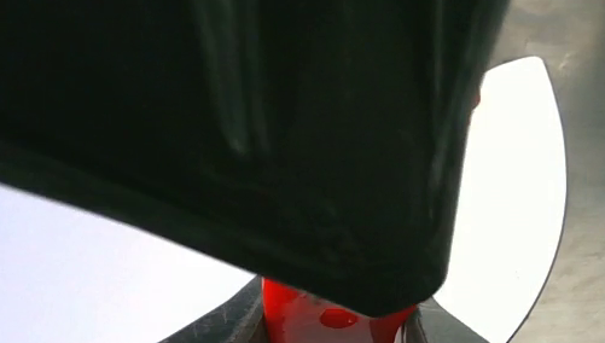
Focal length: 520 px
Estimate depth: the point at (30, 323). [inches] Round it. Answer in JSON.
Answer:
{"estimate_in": 21}
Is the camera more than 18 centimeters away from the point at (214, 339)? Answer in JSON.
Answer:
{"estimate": false}
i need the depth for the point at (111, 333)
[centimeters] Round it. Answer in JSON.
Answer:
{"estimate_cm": 57}
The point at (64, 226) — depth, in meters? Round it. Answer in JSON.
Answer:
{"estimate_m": 0.54}
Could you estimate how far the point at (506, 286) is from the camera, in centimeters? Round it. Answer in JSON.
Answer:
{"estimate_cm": 41}
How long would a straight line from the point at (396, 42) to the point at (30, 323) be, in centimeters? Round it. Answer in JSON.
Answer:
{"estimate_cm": 58}
